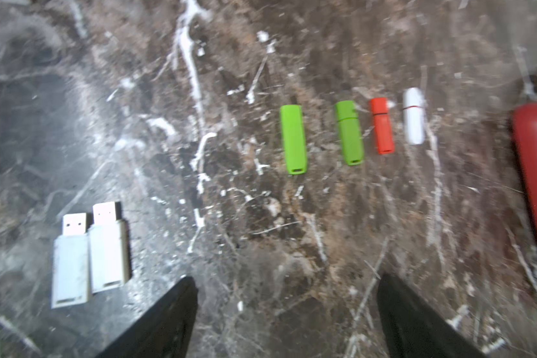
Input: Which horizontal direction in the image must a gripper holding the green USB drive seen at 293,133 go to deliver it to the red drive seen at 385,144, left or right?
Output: right
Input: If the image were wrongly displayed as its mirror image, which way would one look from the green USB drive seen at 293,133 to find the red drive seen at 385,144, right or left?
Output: left
